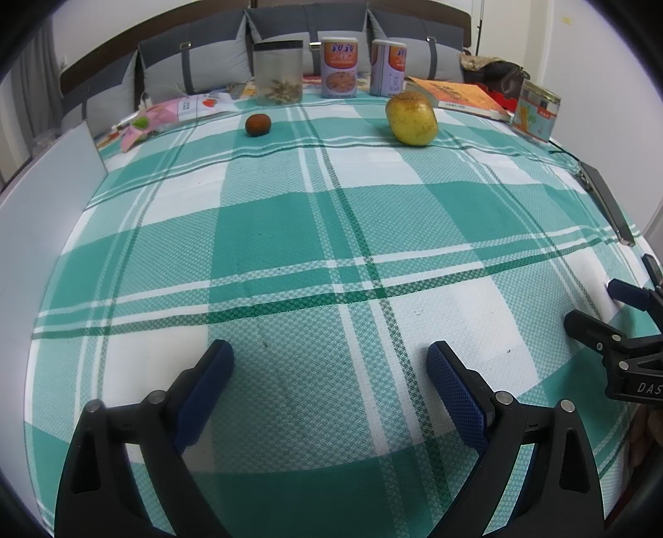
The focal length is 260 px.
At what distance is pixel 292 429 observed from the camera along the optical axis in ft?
0.303

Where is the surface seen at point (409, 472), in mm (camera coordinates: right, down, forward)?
(34, 83, 79)

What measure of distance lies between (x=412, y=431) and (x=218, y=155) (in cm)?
29.2

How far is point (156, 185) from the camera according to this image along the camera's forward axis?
0.700 feet

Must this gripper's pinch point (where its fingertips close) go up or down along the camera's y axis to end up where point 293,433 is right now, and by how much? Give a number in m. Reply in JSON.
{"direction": "down", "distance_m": 0.032}

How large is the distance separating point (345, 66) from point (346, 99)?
6.3 cm

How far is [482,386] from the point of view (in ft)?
0.236

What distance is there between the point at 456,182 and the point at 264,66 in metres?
0.348

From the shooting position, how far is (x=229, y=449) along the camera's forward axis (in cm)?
8.5

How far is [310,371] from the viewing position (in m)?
0.109

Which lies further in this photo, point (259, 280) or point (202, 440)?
point (259, 280)

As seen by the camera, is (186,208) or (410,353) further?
(186,208)

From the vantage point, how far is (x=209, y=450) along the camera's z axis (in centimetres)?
8.4

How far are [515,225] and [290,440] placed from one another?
0.222 meters

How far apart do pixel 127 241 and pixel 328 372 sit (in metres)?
0.190

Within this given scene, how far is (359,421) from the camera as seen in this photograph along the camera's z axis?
0.310 ft

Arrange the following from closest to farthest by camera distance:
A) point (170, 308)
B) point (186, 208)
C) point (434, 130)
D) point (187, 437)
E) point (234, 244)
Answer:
1. point (187, 437)
2. point (170, 308)
3. point (234, 244)
4. point (186, 208)
5. point (434, 130)

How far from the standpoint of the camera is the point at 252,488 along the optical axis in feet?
0.245

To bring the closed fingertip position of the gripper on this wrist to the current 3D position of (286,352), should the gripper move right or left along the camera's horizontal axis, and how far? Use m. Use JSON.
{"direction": "left", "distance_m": 0.019}

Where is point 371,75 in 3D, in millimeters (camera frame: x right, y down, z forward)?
(83, -375, 374)

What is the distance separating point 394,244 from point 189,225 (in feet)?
0.482

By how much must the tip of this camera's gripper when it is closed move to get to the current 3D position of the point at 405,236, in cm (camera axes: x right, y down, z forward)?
(5.0, -5.9, 3.0)

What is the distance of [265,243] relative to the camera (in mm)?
156

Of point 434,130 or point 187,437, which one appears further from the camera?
point 434,130

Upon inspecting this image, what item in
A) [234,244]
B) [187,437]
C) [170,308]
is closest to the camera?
[187,437]

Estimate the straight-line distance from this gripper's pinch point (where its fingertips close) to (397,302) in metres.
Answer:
0.042

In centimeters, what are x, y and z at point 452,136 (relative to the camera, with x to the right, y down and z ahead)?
(16.7, -18.4, 27.9)
